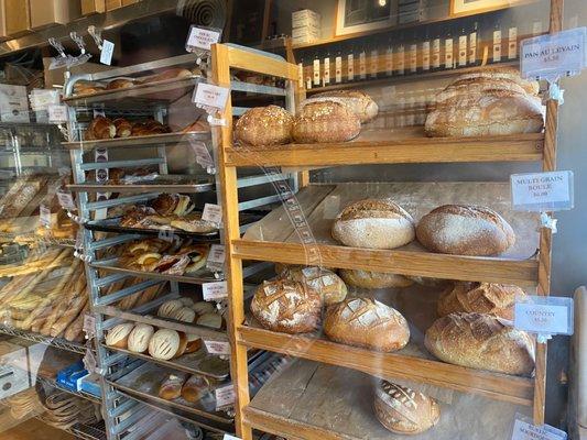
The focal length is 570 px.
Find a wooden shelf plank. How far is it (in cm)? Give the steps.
Pixel: (393, 150)
Edge pixels: (226, 156), (543, 145)
Span in the image = √((543 - 226)² + (156 - 145)²) = 317 px
Real span ≈ 70.4 cm
Distance = focal length × real span / span in the image = 570 × 70.4 / 317 = 126.6 cm
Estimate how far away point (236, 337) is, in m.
1.607
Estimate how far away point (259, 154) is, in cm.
147.8
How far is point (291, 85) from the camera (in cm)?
186.9
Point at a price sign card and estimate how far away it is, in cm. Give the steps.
Pixel: (542, 191)
Edge pixels: (511, 191), (573, 190)
Span in the image = √((573 - 511)² + (191 - 190)²) = 62 px
Real span ≈ 12.3 cm
Distance = focal length × real span / span in the image = 570 × 12.3 / 62 = 113.1 cm
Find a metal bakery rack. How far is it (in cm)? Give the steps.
Pixel: (112, 235)
Edge pixels: (142, 64), (142, 433)
Span in the image = 433 - 64 = 369 px
Real span ≈ 133.6 cm
Distance = focal length × real span / span in the image = 570 × 133.6 / 369 = 206.4 cm
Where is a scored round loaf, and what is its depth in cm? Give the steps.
Pixel: (481, 343)
Edge pixels: (426, 331), (533, 355)
Span in the image = √((533 - 426)² + (355 - 331)²) = 110 px
Real span ≈ 24.6 cm
Distance = focal length × real span / span in the image = 570 × 24.6 / 110 = 127.5 cm
